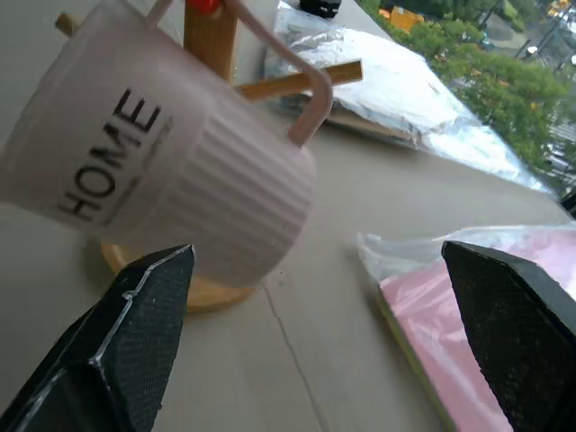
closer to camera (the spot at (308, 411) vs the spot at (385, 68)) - the spot at (308, 411)
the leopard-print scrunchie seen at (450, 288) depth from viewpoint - leopard-print scrunchie not visible
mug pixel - (144, 172)
